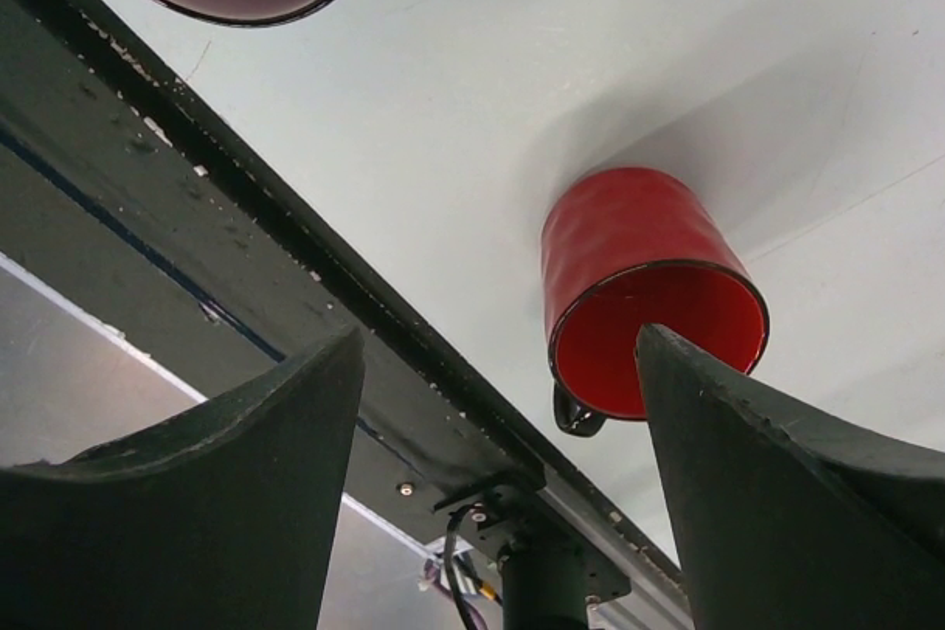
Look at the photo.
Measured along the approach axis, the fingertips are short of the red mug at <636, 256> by 6.3 centimeters.
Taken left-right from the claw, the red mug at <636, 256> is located 5.0 centimeters right.
